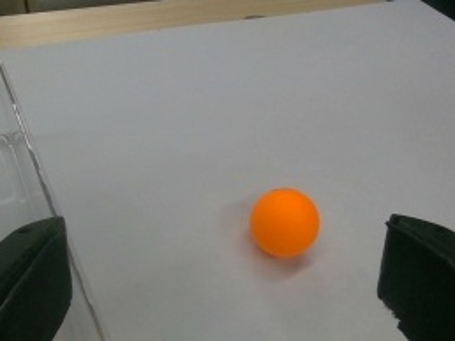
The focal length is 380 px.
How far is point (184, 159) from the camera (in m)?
0.274
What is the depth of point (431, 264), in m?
0.070
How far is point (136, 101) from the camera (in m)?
0.307
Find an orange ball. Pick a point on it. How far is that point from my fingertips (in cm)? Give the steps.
Where the fingertips would meet: at (219, 237), depth: about 11.4 cm
Orange ball: at (284, 218), depth: about 20.9 cm
Forward = object depth - fingertip depth = 20.9 - 11.4 = 9.5 cm
Right of the fingertips: about 4.4 cm
Down from the fingertips: about -0.4 cm
Distance = sqrt(forward^2 + right^2 + down^2) = sqrt(9.5^2 + 4.4^2 + (-0.4)^2) = 10.5 cm
